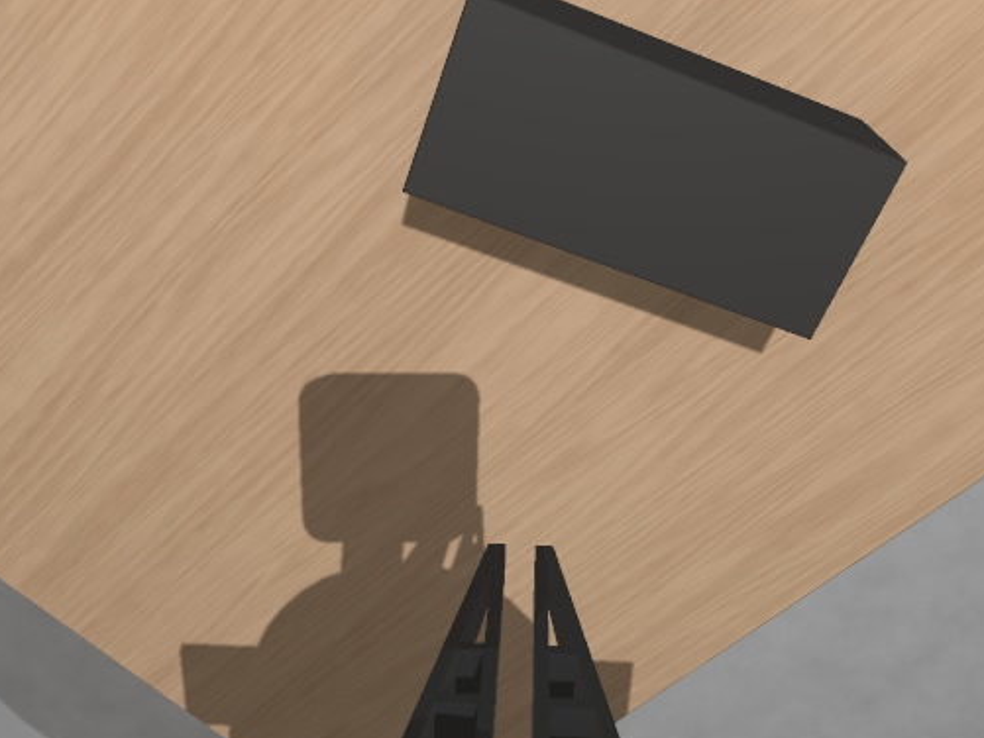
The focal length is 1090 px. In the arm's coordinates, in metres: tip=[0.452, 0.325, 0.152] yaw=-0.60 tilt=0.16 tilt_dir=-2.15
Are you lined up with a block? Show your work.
Block: at (649, 158)
Going straight down, the gripper lands at: (532, 223)
Offset right in the image ≈ 0.026 m
Offset up in the image ≈ 0.031 m
Image right, in the arm's axes = (cos(yaw), sin(yaw)) = (cos(-0.60), sin(-0.60)) = (0.825, -0.565)
Image up, in the arm's axes = (-sin(yaw), cos(yaw)) = (0.565, 0.825)
Move = offset right × image right + offset up × image up = 0.026 × (0.825, -0.565) + 0.031 × (0.565, 0.825) = (0.039, 0.011) m
Target = tip + move = (0.452, 0.325) + (0.039, 0.011) = (0.491, 0.336) m
Length of the move = √(0.039² + 0.011²) = 0.041 m
Lined up (within 0.02 m)? 0.041 ≥ 0.02, so no
